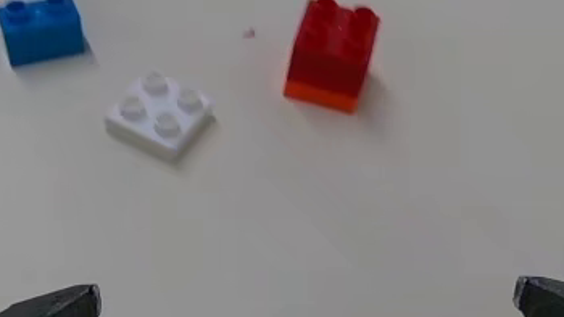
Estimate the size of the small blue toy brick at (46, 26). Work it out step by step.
True span ~ 3.1 cm
Edge pixels: (3, 36), (79, 20)
Span in the image = sqrt((79 - 3)**2 + (36 - 20)**2) = 78 px
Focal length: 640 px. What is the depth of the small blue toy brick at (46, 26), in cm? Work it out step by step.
Depth = focal length * true span / span in the image = 640 * 3.1 / 78 = 25.4 cm
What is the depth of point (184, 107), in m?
0.26
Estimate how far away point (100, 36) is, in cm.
29.0
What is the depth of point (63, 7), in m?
0.26
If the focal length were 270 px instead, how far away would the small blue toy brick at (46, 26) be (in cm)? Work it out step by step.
Depth = focal length * true span / span in the image = 270 * 3.1 / 78 = 10.7 cm
